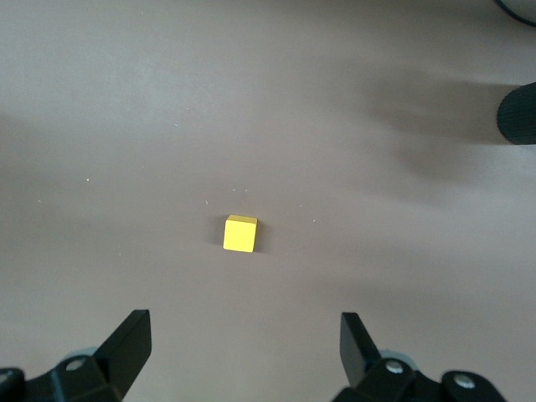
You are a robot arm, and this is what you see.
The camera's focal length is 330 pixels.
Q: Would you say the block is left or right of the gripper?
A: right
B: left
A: B: left
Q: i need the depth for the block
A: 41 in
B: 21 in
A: B: 21 in
